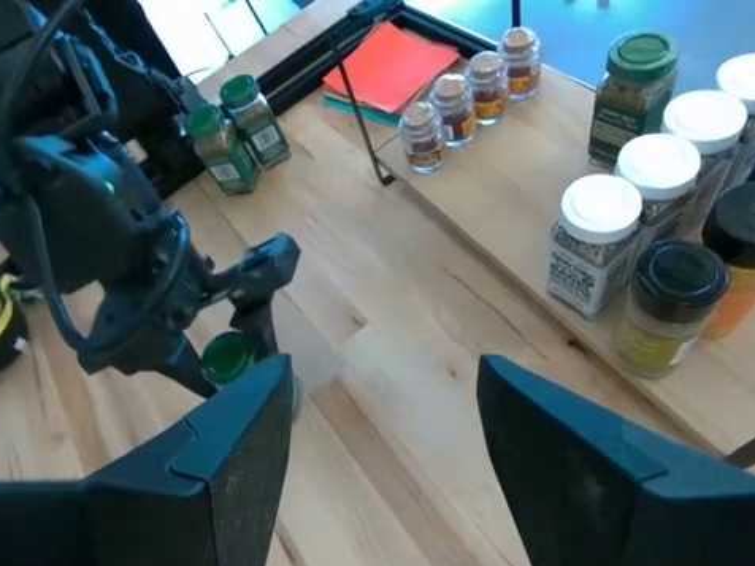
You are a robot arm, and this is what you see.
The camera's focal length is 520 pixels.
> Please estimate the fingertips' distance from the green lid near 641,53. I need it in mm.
374mm
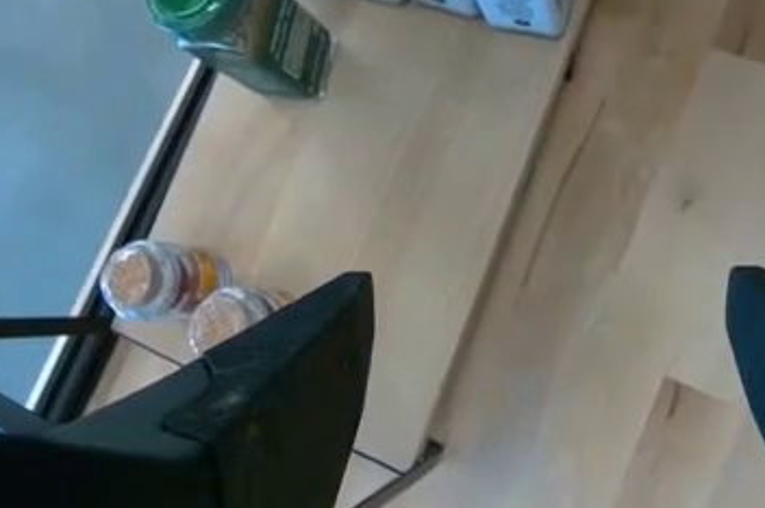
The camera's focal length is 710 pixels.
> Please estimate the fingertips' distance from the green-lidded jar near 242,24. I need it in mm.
257mm
